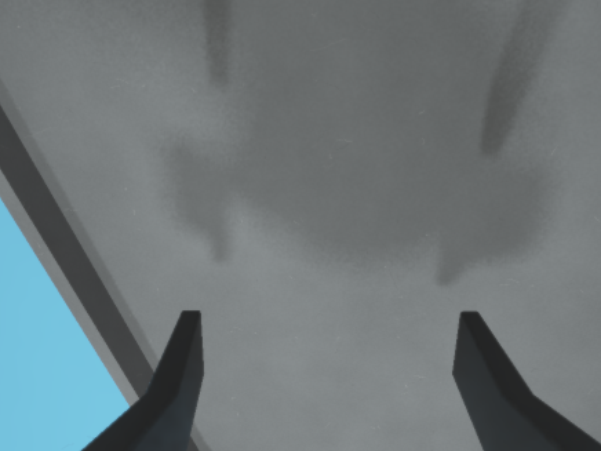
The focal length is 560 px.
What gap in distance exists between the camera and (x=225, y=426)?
0.720 ft

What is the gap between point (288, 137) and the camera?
154mm

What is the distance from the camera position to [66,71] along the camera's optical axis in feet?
0.497

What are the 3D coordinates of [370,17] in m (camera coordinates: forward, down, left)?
(0.134, -0.051, -0.017)

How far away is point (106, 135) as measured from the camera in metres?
0.161

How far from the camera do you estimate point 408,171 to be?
155 mm

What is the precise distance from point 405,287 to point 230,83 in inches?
3.21

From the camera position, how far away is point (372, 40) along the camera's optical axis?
0.137 metres

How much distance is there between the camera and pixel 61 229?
0.574ft

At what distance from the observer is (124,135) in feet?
0.524

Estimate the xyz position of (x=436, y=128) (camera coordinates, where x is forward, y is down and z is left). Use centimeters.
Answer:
(14.7, -2.6, -3.6)
